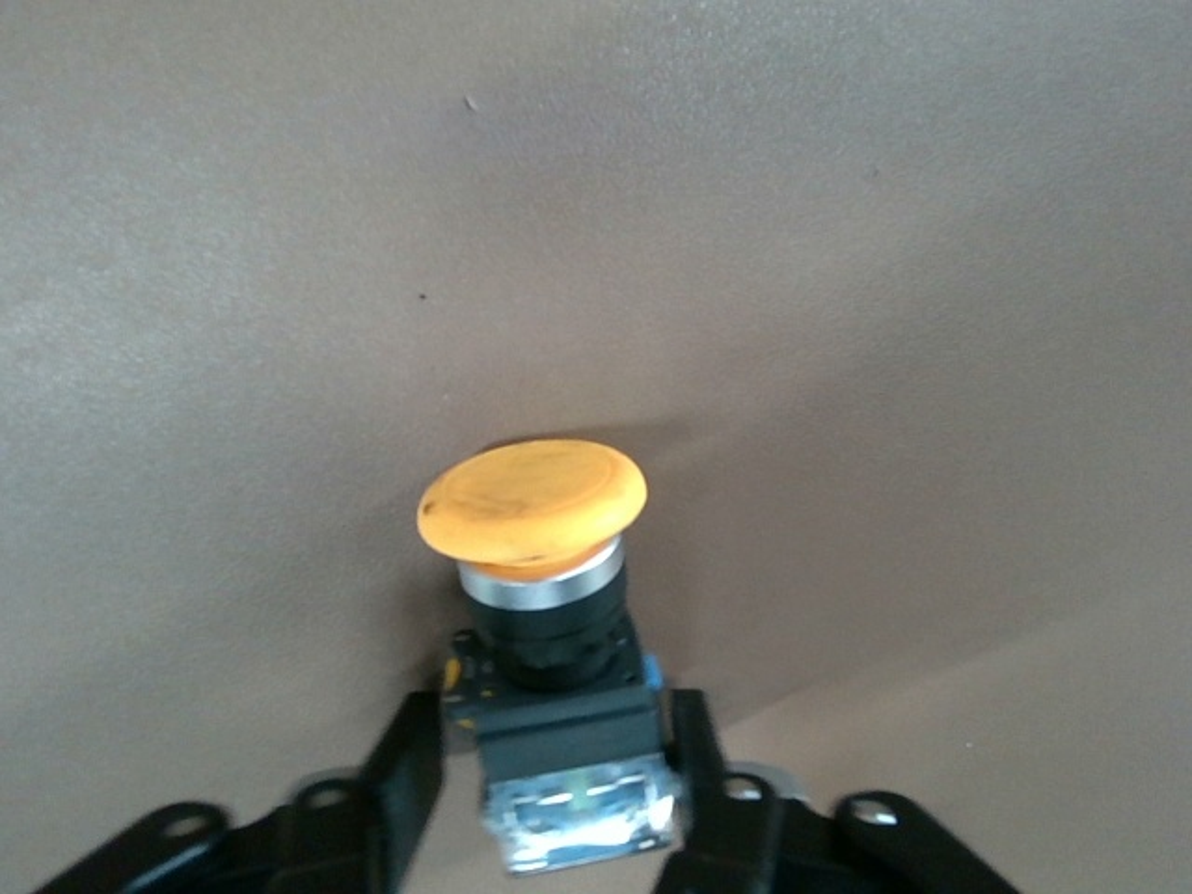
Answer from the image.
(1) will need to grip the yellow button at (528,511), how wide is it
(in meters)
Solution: 0.036m or so.
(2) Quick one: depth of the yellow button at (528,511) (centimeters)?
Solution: 11.0cm from the camera.
